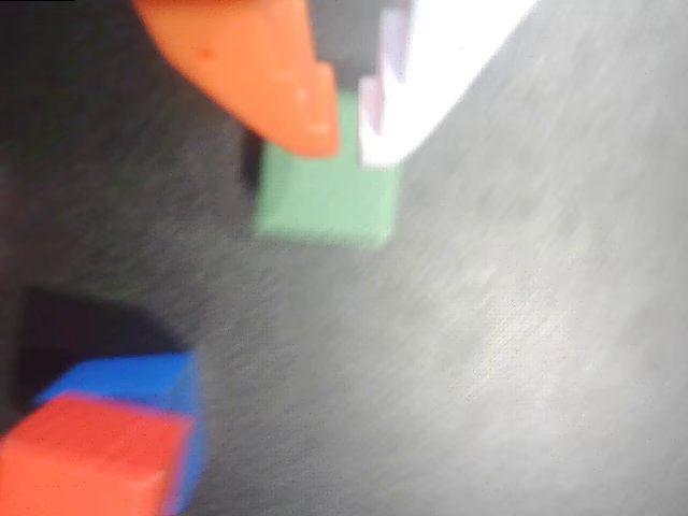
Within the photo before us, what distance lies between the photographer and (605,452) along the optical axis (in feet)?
0.49

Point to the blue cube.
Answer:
(135, 377)

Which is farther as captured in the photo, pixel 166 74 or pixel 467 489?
pixel 467 489

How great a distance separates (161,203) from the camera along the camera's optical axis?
0.11 metres

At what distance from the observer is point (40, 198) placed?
0.11m

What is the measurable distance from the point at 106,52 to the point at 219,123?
0.80 inches

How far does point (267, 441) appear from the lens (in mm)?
134

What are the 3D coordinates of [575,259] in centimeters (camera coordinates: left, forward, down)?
(-3.9, 13.3, 0.1)

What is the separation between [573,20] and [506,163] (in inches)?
1.04

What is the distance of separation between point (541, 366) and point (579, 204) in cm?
3.4

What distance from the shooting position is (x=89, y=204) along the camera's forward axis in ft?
0.37

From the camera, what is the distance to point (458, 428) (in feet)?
0.47

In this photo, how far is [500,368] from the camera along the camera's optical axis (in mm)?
139

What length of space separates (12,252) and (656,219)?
0.379 feet

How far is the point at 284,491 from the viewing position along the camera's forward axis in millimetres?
139

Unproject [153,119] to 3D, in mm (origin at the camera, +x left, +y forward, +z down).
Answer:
(34, 109, -21)

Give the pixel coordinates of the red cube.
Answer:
(92, 457)
